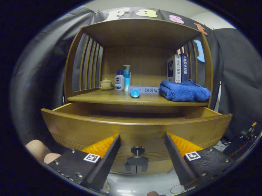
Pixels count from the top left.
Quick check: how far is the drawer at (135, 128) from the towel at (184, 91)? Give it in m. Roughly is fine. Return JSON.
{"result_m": 0.20}
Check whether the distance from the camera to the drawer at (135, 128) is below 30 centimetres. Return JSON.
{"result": true}
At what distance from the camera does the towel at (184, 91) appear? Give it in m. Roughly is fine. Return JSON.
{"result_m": 0.24}
